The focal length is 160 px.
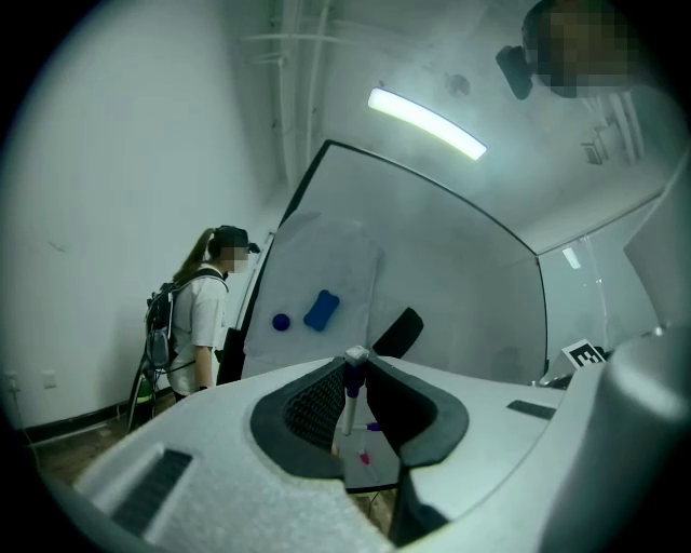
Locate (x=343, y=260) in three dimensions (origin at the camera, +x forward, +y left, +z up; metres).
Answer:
(0.322, 0.008, 0.031)

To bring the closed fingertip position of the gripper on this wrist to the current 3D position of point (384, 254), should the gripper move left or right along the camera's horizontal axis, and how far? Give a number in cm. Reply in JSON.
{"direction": "right", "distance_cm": 7.5}

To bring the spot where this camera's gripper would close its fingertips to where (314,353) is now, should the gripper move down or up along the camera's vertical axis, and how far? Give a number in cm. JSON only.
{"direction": "down", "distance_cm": 8.4}

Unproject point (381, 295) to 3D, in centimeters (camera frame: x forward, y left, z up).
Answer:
(32.7, -6.9, -3.9)

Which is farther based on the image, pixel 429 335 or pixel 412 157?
pixel 412 157

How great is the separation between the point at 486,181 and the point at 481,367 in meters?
2.665

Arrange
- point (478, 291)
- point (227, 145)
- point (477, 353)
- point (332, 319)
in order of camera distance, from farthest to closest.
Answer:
point (227, 145)
point (478, 291)
point (477, 353)
point (332, 319)

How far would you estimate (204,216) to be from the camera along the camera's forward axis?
4.163 ft

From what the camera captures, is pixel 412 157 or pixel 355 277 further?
pixel 412 157

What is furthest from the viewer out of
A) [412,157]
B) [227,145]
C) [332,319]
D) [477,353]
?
[412,157]

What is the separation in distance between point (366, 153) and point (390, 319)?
494mm

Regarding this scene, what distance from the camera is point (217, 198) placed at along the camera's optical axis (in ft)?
4.431

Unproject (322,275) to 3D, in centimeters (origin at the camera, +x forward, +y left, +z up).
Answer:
(30.9, 4.9, 0.1)

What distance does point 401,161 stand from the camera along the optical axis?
6.335ft

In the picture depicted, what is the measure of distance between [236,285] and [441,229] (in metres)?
2.439

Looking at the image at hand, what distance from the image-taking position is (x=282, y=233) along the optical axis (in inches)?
11.85

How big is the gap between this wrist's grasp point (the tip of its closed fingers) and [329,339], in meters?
0.187

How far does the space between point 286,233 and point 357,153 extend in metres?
0.359

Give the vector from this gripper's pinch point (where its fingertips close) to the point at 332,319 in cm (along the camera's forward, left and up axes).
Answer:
(18.4, 3.7, -2.6)

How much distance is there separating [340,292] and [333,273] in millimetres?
38

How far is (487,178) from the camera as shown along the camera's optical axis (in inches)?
65.72

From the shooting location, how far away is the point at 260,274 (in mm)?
285

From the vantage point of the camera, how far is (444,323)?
0.341 metres

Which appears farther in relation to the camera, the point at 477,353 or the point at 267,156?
the point at 267,156

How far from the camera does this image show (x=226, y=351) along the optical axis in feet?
0.749

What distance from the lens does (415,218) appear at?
0.406 m

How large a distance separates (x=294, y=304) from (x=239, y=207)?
2.165 metres
